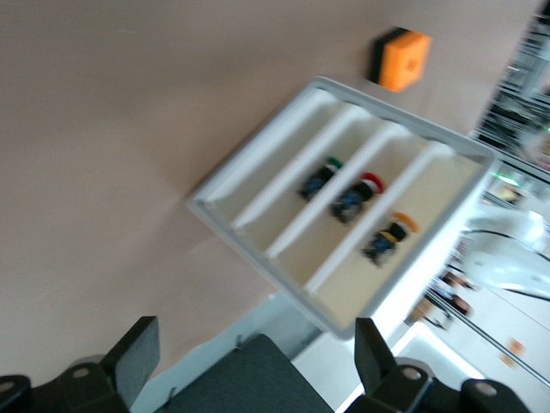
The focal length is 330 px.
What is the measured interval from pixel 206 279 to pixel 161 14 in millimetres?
452

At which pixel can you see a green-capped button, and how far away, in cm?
[320,177], 51.5 cm

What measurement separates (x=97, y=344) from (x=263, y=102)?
0.464 metres

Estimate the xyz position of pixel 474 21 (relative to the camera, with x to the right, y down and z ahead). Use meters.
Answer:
(0.477, -0.455, 0.799)

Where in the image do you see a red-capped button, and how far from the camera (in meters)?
[358, 193], 0.477 meters

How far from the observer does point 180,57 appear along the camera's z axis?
36.4 centimetres

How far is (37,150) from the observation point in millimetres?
320

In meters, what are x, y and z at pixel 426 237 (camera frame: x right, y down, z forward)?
(0.162, 0.030, 0.360)

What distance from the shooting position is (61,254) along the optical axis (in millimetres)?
400

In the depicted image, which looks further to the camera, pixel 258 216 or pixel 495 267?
pixel 495 267

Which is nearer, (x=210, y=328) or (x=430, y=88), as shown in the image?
(x=210, y=328)

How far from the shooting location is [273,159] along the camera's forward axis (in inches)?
20.85

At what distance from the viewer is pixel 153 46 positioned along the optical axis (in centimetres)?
33.8

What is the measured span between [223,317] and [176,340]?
120 millimetres

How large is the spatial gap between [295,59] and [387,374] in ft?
1.503

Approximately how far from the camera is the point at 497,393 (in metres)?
0.093

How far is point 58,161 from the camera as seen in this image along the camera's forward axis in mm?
338

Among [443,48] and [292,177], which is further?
[443,48]

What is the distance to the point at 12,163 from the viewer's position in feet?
1.023
